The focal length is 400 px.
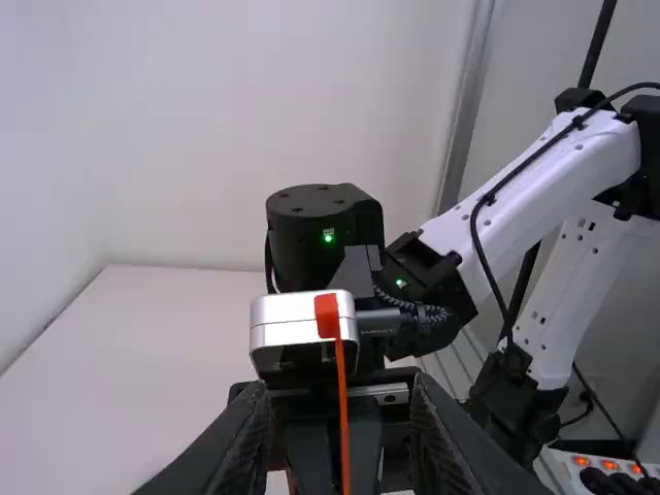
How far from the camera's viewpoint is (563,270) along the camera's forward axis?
0.394 metres

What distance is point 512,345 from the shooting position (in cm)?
43.5

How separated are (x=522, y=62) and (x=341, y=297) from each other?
80.6 centimetres

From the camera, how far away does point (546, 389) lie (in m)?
0.418

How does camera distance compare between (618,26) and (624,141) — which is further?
(618,26)

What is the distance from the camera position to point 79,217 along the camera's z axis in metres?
0.847

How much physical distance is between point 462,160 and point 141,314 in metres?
0.734

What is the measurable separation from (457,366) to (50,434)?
607 millimetres

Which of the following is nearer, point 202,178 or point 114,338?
point 114,338

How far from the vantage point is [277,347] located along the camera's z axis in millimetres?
148

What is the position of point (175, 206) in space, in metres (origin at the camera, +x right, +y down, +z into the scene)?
(-0.372, -0.102, 0.916)

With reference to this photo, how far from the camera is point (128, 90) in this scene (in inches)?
31.47

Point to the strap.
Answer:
(340, 402)

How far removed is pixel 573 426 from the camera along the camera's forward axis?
1278mm

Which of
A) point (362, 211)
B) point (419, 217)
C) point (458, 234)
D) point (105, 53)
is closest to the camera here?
point (362, 211)

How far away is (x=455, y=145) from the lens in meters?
0.853

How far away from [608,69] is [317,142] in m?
0.582

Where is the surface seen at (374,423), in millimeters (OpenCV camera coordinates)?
(16, 78, 183)
